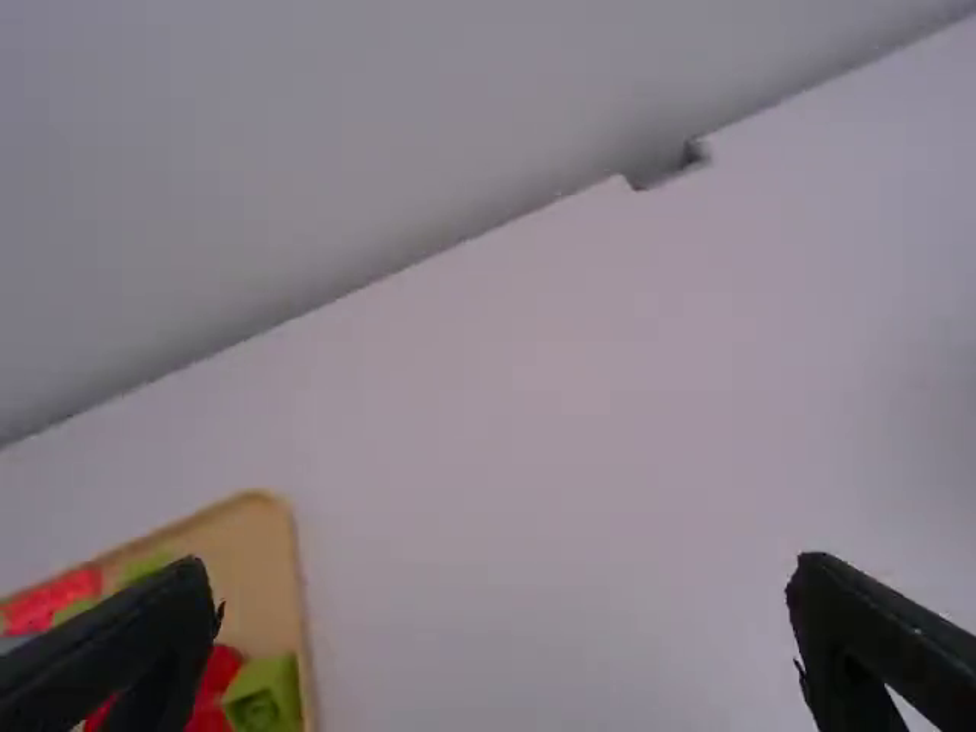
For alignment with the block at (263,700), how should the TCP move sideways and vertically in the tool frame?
13.0 centimetres to the left / 22.9 centimetres down

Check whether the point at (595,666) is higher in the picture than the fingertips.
no

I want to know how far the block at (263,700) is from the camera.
32.1 centimetres

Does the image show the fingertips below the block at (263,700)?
no

